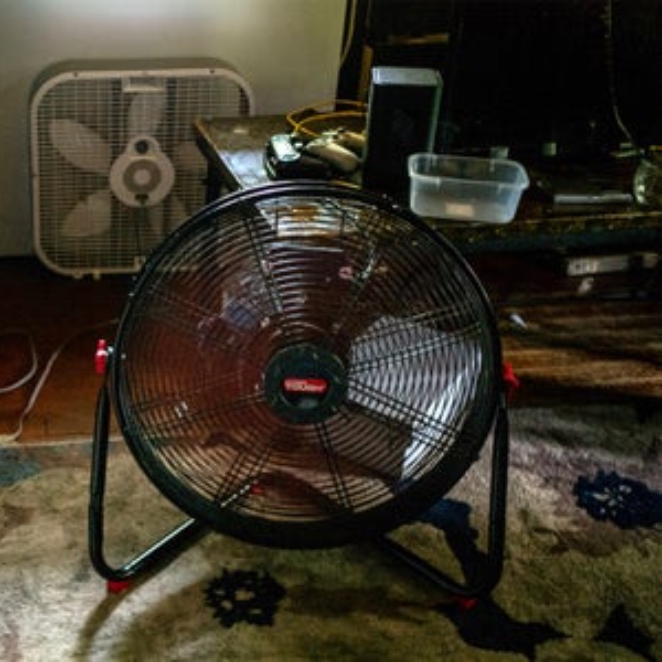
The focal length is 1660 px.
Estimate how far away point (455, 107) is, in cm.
280.4
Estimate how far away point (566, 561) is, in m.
2.748
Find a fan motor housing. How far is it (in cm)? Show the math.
Pixel: (305, 382)
Opposite edges: (265, 391), (347, 376)
Apparent size = sqrt((347 - 265)^2 + (391 - 376)^2) = 83 px
Actual size ≈ 11.9 cm
Depth = focal length * actual size / apparent size = 1660 * 11.9 / 83 = 238.0 cm
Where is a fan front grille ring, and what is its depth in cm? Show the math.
Pixel: (305, 365)
Opposite edges: (115, 374), (495, 360)
Apparent size = sqrt((495 - 115)^2 + (374 - 360)^2) = 380 px
Actual size ≈ 55.2 cm
Depth = focal length * actual size / apparent size = 1660 * 55.2 / 380 = 241.1 cm
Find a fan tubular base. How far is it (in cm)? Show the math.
Pixel: (393, 548)
Opposite edges: (89, 513), (504, 530)
Apparent size = sqrt((504 - 89)^2 + (530 - 513)^2) = 415 px
Actual size ≈ 67.2 cm
Depth = focal length * actual size / apparent size = 1660 * 67.2 / 415 = 268.8 cm
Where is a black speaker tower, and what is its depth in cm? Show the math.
Pixel: (398, 124)
Opposite edges: (382, 190), (411, 67)
Apparent size = sqrt((411 - 382)^2 + (190 - 67)^2) = 126 px
Actual size ≈ 20.5 cm
Depth = focal length * actual size / apparent size = 1660 * 20.5 / 126 = 270.1 cm
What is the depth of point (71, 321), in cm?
338.4
